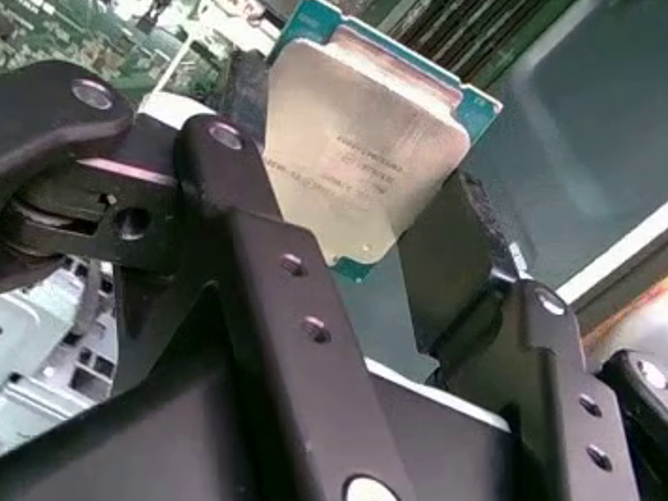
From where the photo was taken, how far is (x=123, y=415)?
6.6cm

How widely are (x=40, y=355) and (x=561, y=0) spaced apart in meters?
0.270

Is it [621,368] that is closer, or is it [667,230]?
[621,368]

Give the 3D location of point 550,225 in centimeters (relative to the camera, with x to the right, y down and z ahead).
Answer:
(7.2, -0.9, 25.5)

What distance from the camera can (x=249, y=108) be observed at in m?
0.124

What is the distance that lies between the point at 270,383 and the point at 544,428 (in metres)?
0.037

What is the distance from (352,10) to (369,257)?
7.25 inches

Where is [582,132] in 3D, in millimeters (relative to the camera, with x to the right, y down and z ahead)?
(89, -42, 272)

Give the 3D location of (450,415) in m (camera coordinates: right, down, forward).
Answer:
(0.014, 0.020, 0.092)

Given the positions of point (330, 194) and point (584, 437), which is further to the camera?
point (330, 194)

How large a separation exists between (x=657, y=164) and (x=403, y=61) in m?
0.122

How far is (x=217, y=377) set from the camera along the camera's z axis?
0.076 m

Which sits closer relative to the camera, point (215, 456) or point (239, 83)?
point (215, 456)

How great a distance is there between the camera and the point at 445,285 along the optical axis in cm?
13.9

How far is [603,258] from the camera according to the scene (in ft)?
0.697

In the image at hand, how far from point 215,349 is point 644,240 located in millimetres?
161

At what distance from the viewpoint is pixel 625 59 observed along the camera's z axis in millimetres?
275

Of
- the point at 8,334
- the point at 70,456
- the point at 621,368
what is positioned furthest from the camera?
the point at 8,334

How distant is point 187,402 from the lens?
7.1cm

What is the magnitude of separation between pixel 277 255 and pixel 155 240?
0.026 m

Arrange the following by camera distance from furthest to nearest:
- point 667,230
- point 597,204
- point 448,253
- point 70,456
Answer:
point 597,204
point 667,230
point 448,253
point 70,456

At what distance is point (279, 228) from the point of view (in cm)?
9.2

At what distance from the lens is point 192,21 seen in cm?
31.7
